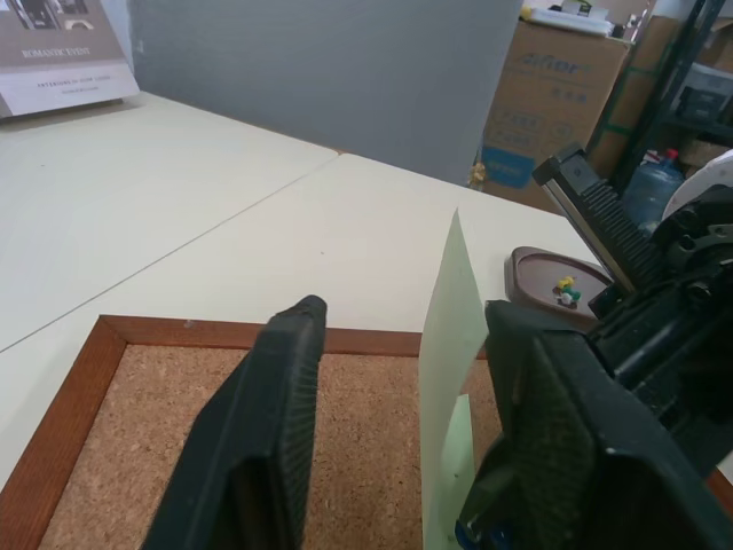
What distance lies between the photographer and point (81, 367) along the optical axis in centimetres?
19.1

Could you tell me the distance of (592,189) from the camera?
12.6 centimetres

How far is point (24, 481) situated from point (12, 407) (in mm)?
51

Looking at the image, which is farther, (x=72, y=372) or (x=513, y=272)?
(x=513, y=272)

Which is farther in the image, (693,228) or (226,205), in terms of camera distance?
(226,205)

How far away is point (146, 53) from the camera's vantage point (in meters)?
0.693

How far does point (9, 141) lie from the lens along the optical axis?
39.9 centimetres

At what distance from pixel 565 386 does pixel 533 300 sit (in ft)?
0.833

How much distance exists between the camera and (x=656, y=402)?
0.091 meters

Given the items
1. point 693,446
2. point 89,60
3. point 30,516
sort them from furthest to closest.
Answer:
1. point 89,60
2. point 30,516
3. point 693,446

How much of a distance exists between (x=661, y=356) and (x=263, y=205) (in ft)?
1.098

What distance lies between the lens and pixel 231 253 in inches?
12.23

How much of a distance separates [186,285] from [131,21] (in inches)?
24.33

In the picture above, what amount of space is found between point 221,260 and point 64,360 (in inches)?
4.49

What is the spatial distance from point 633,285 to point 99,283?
26.8 cm

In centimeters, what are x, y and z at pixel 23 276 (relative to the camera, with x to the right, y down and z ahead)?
(-19.7, 0.0, 25.4)

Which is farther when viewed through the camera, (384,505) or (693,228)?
(384,505)

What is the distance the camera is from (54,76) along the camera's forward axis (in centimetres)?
45.4

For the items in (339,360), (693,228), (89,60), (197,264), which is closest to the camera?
(693,228)

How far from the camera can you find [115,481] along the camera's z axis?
15.6cm

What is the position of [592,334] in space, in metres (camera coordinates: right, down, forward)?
(0.055, 0.014, 0.109)

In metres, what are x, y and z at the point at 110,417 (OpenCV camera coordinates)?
(-0.102, 0.056, 0.177)

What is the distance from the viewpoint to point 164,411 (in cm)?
18.4
